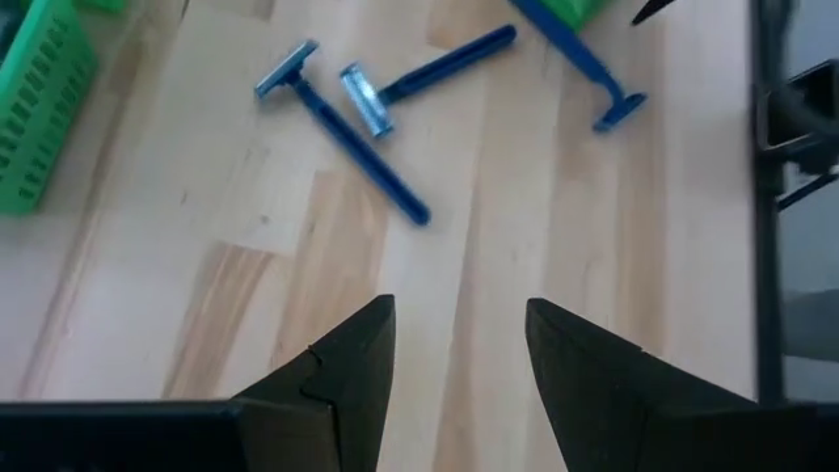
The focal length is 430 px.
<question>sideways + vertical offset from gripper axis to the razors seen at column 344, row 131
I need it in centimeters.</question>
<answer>5.3 cm left, 3.2 cm up</answer>
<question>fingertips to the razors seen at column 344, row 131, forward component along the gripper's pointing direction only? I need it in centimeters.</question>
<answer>13.5 cm</answer>
